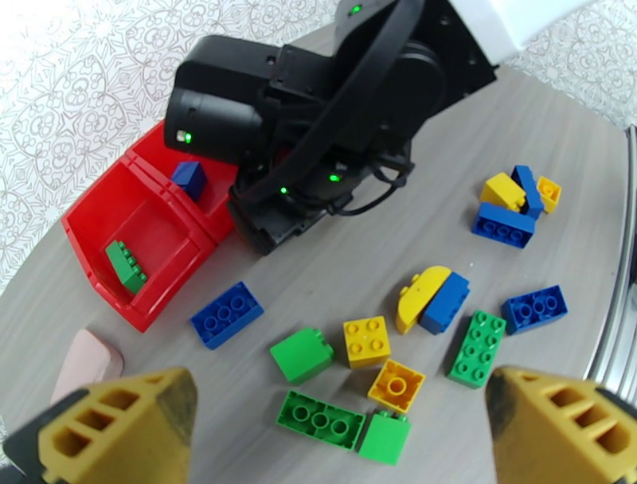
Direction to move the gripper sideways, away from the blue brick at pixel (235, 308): right.
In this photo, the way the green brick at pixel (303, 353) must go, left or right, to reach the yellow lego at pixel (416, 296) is right.
